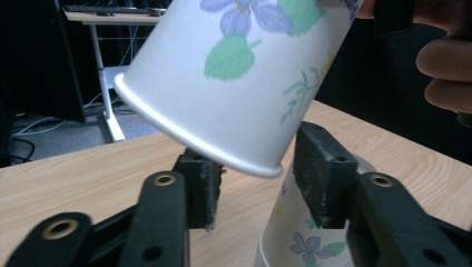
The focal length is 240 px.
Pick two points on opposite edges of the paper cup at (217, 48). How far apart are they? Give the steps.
True size ≈ 6.7 cm
Endpoints: (161, 21), (314, 94)
Apparent size = √((314 - 161)² + (94 - 21)²) = 170 px
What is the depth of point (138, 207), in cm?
6.0
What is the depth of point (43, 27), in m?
1.25
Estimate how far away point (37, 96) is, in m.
1.50
